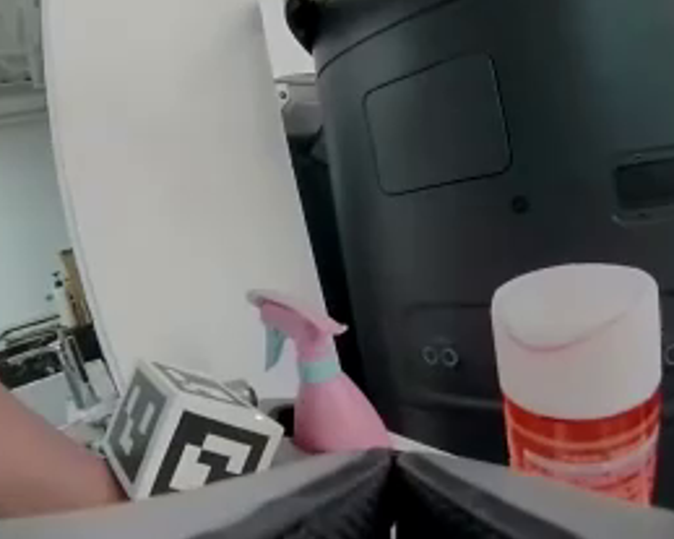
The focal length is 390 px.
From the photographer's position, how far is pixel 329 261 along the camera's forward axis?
56.1cm

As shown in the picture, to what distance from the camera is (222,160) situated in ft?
1.340

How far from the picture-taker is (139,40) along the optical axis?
34.7cm

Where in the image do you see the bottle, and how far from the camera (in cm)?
[313,381], 28.8 cm

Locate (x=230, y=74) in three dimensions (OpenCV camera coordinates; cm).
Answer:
(-12.3, -21.7, 41.0)

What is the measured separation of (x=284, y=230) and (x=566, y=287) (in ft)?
1.200

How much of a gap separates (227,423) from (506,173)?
310 millimetres

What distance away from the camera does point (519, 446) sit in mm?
125

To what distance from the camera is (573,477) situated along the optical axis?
0.108 meters

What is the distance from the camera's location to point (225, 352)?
1.343 ft

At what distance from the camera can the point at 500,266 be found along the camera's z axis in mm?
366

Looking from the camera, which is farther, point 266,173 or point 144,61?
point 266,173

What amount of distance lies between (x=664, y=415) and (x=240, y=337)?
442 mm

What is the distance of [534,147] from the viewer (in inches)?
12.51

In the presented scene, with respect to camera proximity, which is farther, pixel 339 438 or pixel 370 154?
pixel 370 154

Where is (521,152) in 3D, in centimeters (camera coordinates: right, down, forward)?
(16.8, -10.8, 32.6)

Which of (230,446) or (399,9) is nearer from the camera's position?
(230,446)

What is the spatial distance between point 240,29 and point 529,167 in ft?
1.176
